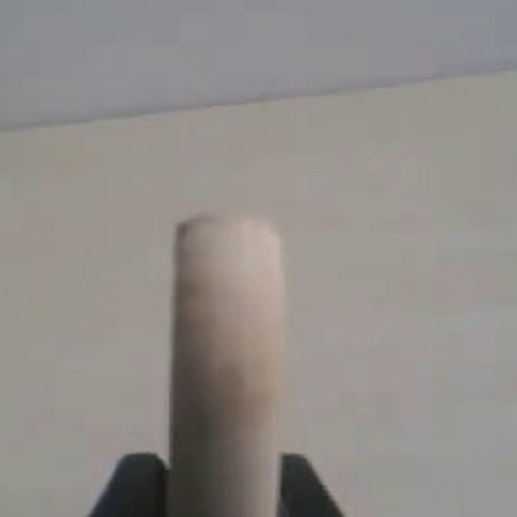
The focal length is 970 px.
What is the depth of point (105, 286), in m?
0.39
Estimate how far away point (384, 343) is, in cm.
35.4
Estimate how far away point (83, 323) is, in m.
0.37
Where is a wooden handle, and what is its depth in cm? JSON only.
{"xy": [232, 484], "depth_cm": 8.9}
